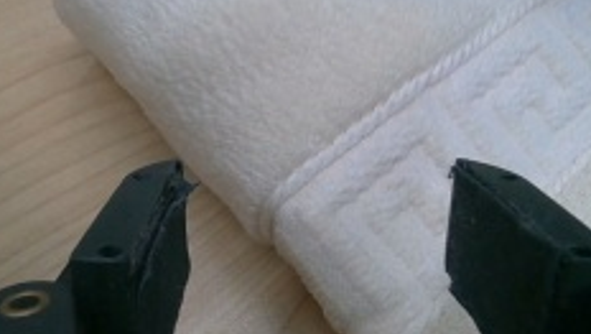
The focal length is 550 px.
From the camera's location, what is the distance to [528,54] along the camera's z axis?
16.0cm

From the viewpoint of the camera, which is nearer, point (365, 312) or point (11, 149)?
point (365, 312)

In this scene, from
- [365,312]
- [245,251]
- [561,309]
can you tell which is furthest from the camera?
[245,251]

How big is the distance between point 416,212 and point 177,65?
7.2cm

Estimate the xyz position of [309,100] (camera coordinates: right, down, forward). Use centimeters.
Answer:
(0.3, -1.6, 13.9)

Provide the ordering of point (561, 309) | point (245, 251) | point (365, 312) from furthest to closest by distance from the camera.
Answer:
point (245, 251) > point (365, 312) > point (561, 309)

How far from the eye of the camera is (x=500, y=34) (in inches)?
6.28

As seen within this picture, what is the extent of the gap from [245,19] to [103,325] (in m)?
0.093

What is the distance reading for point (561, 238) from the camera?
75 mm

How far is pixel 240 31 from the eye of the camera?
0.461 feet

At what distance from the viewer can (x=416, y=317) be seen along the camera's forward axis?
13.0cm

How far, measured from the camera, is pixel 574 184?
0.149 meters

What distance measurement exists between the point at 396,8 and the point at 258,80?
0.152 ft

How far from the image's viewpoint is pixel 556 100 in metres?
0.157

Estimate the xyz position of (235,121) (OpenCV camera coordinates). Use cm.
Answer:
(-1.5, -1.1, 13.7)

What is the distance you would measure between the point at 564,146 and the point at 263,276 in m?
0.090

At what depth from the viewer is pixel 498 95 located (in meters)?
0.153

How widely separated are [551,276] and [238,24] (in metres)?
0.097

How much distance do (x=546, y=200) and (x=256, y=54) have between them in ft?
0.259

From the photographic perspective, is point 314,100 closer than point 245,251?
Yes

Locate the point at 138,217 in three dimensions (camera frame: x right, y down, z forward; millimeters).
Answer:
(-23, 7, 79)

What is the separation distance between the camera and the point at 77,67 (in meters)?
0.195
